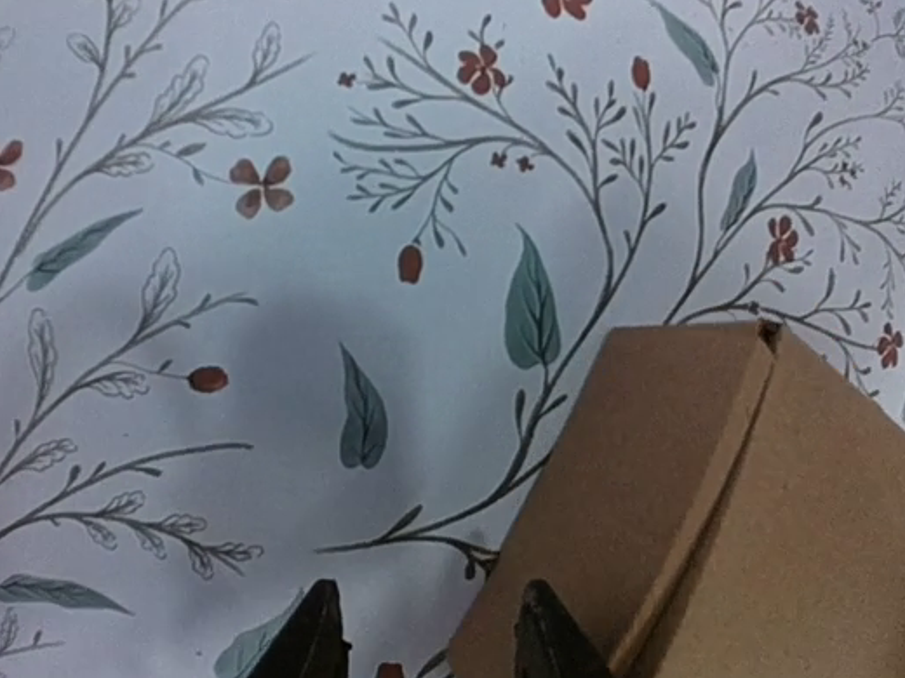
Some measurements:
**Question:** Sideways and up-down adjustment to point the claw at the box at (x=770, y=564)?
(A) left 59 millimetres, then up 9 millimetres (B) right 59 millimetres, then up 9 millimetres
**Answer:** (B) right 59 millimetres, then up 9 millimetres

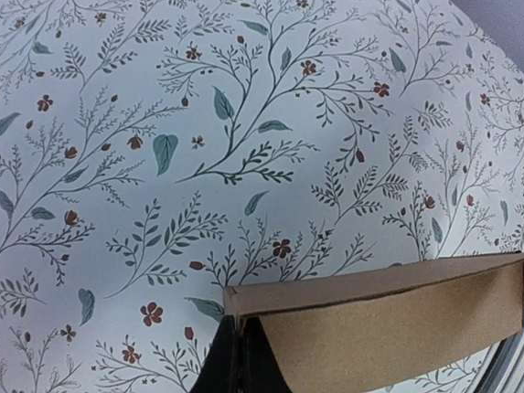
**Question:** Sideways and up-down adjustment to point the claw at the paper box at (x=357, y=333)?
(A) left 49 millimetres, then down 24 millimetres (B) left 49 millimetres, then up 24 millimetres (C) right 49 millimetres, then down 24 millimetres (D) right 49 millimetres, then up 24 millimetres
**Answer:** (C) right 49 millimetres, then down 24 millimetres

